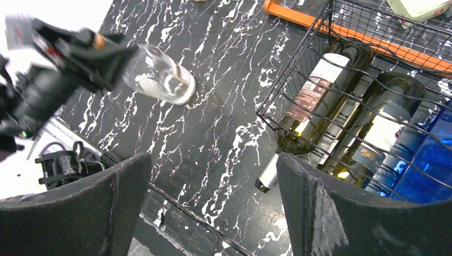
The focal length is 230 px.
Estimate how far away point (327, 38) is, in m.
0.452
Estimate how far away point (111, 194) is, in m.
0.096
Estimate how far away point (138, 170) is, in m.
0.127
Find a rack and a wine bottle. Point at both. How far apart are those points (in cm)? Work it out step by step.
Rack: at (409, 54), depth ≈ 38.7 cm
Wine bottle: at (349, 53), depth ≈ 37.4 cm
Gap in the image plane ≈ 10.8 cm
Depth gap = 38.7 − 37.4 = 1.3 cm
Distance = √(gap in the image plane² + depth gap²) = √(10.8² + 1.3²) = 10.9 cm
